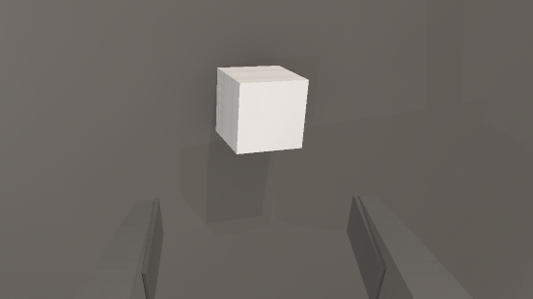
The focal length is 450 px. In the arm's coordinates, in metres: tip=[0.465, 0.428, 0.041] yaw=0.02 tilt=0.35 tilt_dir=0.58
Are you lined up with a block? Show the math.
Block: at (261, 108)
Spot straight below the gripper: (220, 168)
Error right in the picture ≈ 0.008 m
Error up in the picture ≈ 0.033 m
Picture right, in the arm's axes = (cos(yaw), sin(yaw)) = (cos(0.02), sin(0.02)) = (1.000, 0.020)
Picture up, in the arm's axes = (-sin(yaw), cos(yaw)) = (-0.020, 1.000)
Move = error right * picture right + error up * picture up = 0.008 * (1.000, 0.020) + 0.033 * (-0.020, 1.000) = (0.007, 0.033) m
New position = tip + move = (0.465, 0.428) + (0.007, 0.033) = (0.472, 0.461) m
Distance to move = sqrt(0.007^2 + 0.033^2) = 0.034 m
Lined up (within 0.02 m)? 0.034 >= 0.02, so no
